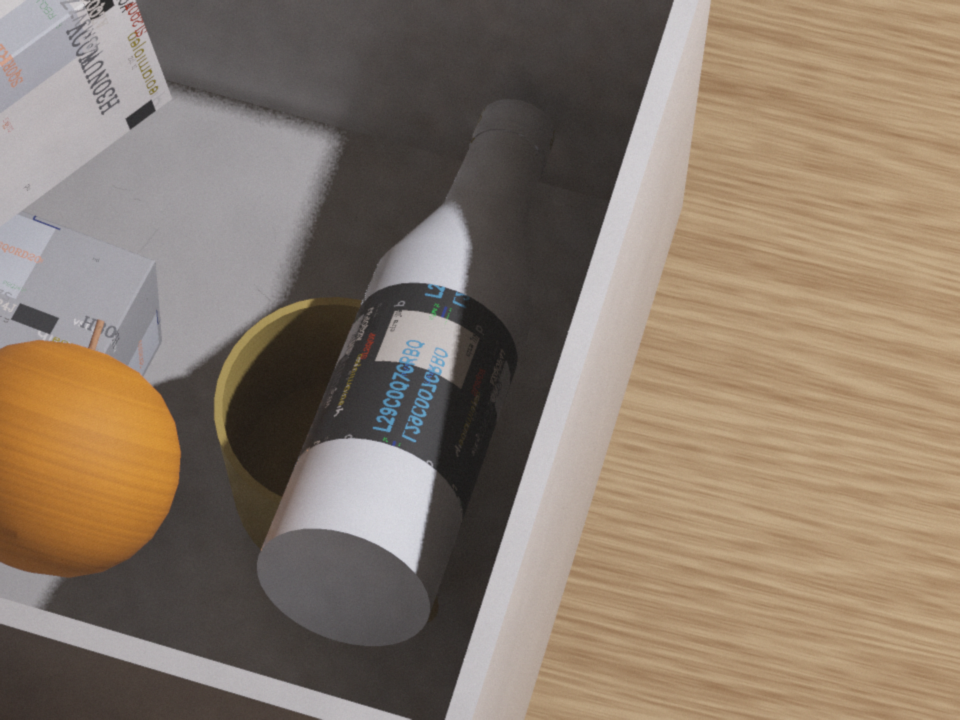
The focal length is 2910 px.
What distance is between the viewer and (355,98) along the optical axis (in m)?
1.173

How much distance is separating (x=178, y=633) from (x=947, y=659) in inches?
11.65

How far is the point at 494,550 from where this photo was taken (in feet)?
3.719

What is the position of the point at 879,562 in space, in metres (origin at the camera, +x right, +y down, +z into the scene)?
(0.155, 0.079, 1.134)

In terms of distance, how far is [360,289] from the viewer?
1.175 meters

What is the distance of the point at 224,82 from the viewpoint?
119.6 cm

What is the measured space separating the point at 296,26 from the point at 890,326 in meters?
0.266

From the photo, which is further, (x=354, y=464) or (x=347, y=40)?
(x=347, y=40)

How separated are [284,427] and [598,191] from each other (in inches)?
6.34

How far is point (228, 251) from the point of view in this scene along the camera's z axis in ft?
3.878

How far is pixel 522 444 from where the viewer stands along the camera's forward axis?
1.150 meters

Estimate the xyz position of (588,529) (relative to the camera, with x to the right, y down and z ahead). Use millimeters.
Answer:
(42, 66, 1140)

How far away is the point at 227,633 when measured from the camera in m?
1.122

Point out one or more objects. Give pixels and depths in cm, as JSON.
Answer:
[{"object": "bottle", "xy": [413, 402], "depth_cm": 98.3}]

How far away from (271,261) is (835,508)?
0.247m

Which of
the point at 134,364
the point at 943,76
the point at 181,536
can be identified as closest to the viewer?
the point at 134,364

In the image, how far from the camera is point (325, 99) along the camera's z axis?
118.2 centimetres

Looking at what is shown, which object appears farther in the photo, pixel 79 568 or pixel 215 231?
pixel 215 231
